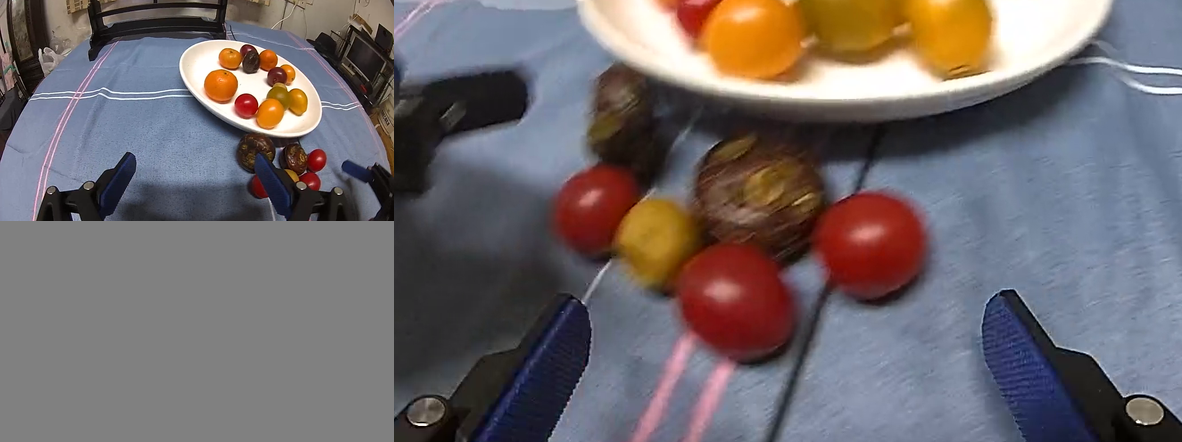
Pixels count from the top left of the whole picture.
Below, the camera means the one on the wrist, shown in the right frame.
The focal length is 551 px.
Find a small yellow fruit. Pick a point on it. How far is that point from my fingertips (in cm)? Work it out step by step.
Where the fingertips would meet: at (792, 300), depth ≈ 12.9 cm
Small yellow fruit: at (656, 239), depth ≈ 15.2 cm
Ahead = object depth - fingertip depth = 15.2 - 12.9 = 2.3 cm
Right of the fingertips ≈ -3.8 cm
Down from the fingertips ≈ -1.1 cm
Straight-line distance = √(ahead² + right² + down²) = √(2.3² + (-3.8)² + (-1.1)²) = 4.6 cm
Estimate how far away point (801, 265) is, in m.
0.163
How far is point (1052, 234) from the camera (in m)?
0.157
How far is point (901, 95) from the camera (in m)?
0.160
